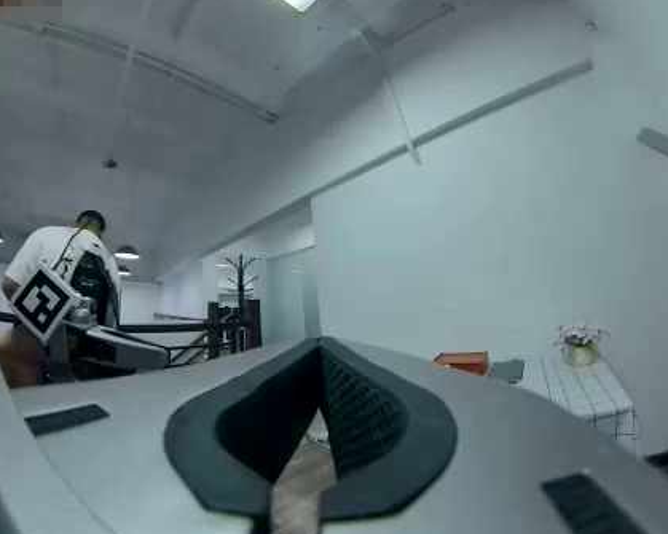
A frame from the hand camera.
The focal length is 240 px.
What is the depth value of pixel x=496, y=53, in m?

0.977 m

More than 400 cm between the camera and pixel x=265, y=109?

No

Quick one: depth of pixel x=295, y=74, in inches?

77.9 in

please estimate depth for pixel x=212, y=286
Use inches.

186.3 in

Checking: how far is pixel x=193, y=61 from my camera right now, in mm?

1595 mm

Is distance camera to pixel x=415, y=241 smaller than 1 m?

No

